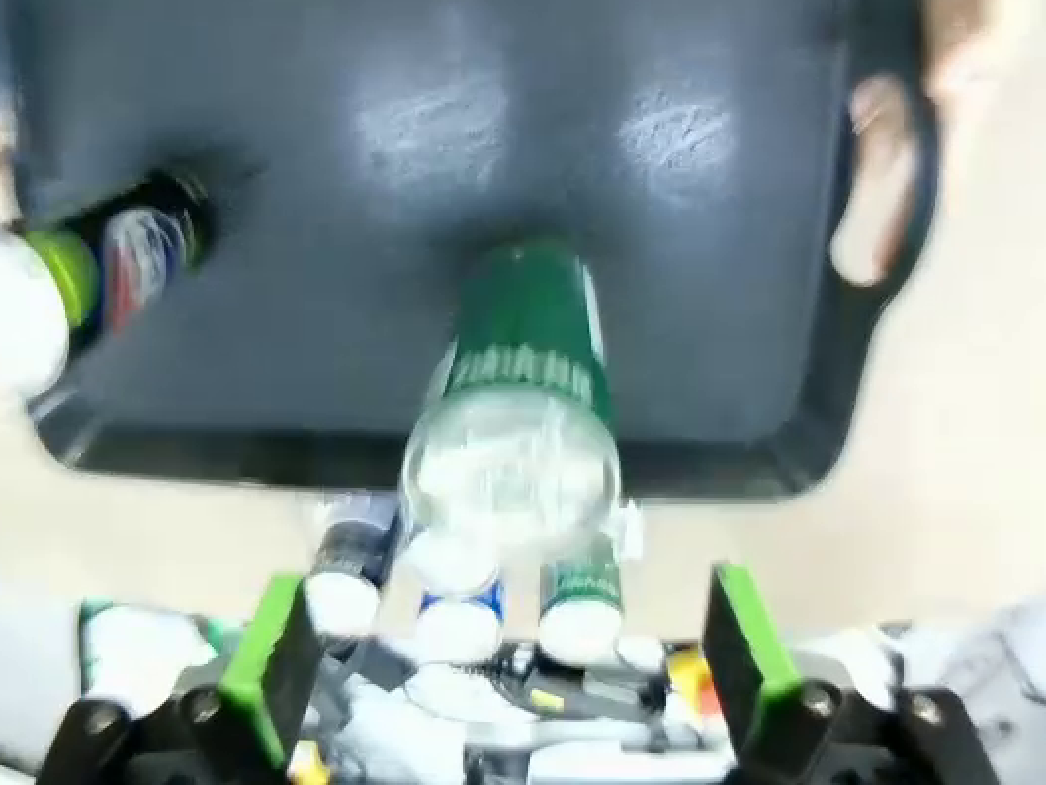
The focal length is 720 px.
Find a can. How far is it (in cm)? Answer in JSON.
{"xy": [584, 610], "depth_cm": 38.9}
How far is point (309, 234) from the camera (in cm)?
34.3
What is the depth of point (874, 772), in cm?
8.8
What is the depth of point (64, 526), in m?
0.563
